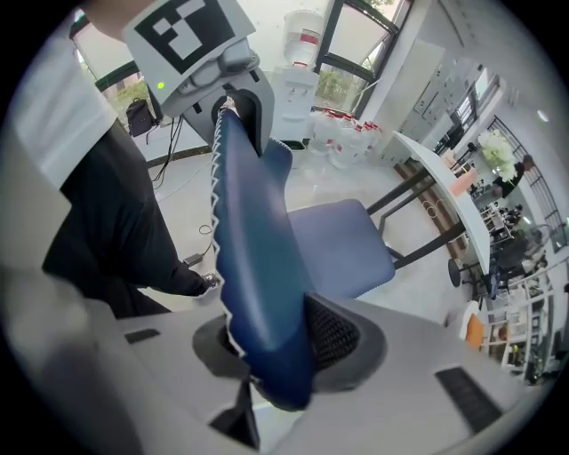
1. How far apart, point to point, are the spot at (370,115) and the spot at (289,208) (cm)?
188.6 centimetres
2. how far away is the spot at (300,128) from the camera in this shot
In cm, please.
108.4 centimetres
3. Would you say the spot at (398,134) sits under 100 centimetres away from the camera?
yes
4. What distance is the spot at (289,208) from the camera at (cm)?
105.8 centimetres
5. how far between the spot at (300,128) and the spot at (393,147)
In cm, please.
138.4 centimetres
